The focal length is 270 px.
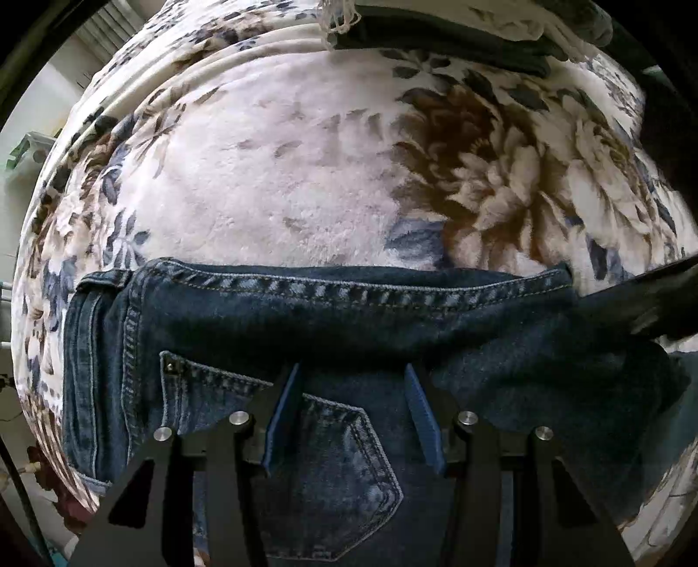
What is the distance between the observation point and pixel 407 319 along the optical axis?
0.12m

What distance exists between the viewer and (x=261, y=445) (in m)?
0.07

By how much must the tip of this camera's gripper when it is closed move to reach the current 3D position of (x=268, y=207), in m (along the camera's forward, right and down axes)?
(0.013, -0.048, -0.086)

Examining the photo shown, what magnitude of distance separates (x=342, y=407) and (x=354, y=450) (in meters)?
0.02

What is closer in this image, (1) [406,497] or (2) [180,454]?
(2) [180,454]

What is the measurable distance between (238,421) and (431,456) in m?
0.06

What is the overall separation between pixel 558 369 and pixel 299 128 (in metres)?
0.22

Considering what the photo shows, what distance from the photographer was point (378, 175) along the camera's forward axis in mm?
143

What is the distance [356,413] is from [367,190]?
11.8 cm

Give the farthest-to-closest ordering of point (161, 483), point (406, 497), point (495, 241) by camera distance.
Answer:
1. point (495, 241)
2. point (406, 497)
3. point (161, 483)

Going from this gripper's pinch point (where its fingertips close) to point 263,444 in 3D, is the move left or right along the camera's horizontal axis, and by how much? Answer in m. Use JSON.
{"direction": "left", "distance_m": 0.026}

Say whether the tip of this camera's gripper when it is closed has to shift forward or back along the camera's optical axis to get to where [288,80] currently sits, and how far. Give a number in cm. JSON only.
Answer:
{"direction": "forward", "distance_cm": 2.9}

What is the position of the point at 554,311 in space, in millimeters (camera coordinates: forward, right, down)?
(118, 113, 9)

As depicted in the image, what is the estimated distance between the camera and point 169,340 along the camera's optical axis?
0.12 metres

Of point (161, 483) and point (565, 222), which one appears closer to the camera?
point (161, 483)

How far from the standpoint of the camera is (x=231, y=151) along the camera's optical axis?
0.15m

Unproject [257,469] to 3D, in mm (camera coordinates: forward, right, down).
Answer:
(61, -27, 50)

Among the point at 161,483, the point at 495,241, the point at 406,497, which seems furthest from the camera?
the point at 495,241

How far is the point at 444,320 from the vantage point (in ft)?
0.39

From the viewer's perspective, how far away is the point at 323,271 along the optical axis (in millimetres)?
125

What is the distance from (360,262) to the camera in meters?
0.14

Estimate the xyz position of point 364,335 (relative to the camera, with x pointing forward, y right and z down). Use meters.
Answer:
(0.116, 0.005, 0.017)

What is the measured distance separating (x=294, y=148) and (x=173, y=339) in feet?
0.44

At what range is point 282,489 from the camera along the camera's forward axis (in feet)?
0.35

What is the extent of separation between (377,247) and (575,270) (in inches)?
5.23

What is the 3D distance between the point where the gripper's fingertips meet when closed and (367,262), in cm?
5.3
